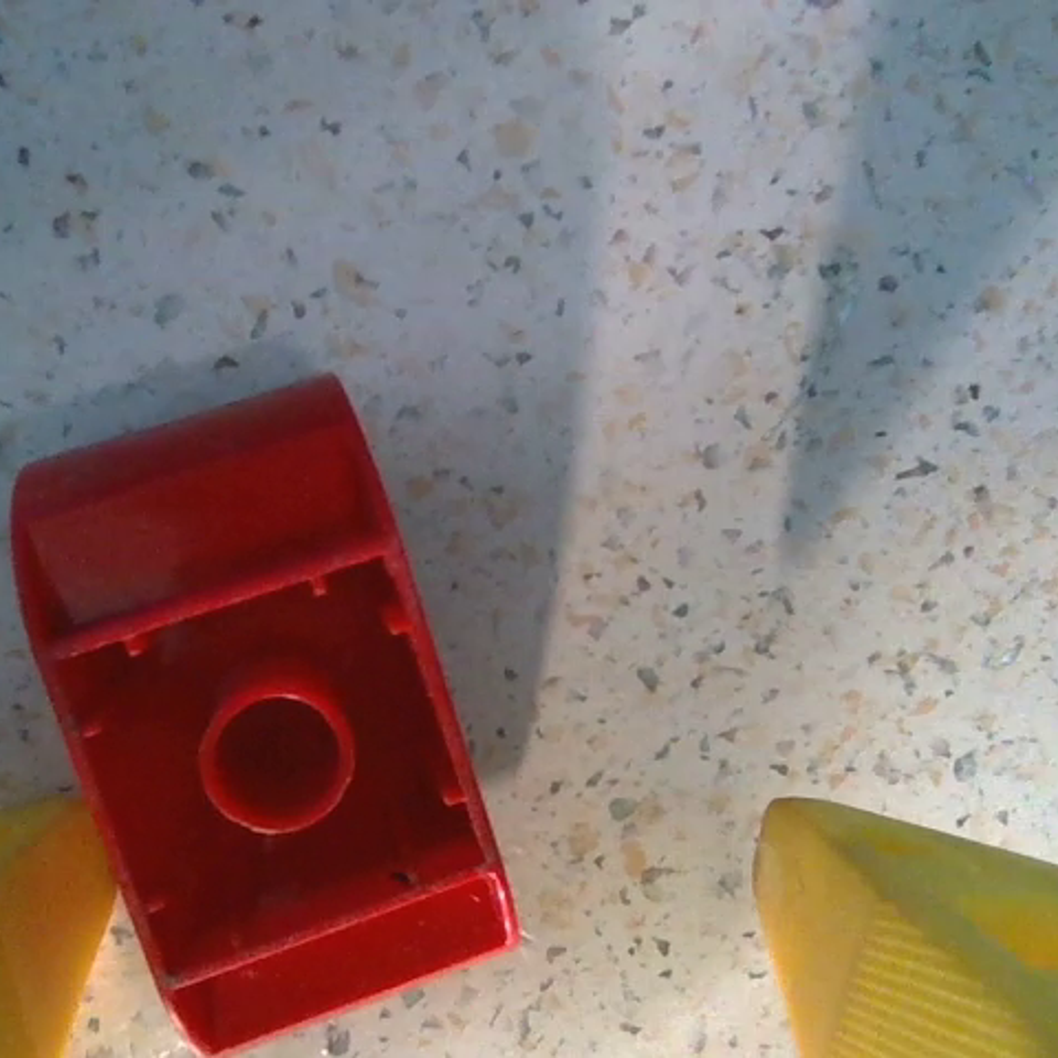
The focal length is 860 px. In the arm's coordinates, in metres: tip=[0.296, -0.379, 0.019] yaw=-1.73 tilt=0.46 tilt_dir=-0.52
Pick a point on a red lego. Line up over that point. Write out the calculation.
Red lego: at (232, 644)
Going straight down, the gripper lands at: (428, 842)
Offset right in the picture ≈ -0.019 m
Offset up in the picture ≈ 0.025 m
Picture right, in the arm's axes = (cos(yaw), sin(yaw)) = (cos(-1.73), sin(-1.73)) = (-0.159, -0.987)
Picture up, in the arm's axes = (-sin(yaw), cos(yaw)) = (0.987, -0.159)
Move = offset right × picture right + offset up × picture up = -0.019 × (-0.159, -0.987) + 0.025 × (0.987, -0.159) = (0.028, 0.015) m
Goal = tip + move = (0.296, -0.379) + (0.028, 0.015) = (0.324, -0.364) m
Distance to move = √(0.028² + 0.015²) = 0.032 m
Lined up to begin with (within 0.02 m)? 0.032 ≥ 0.02, so no
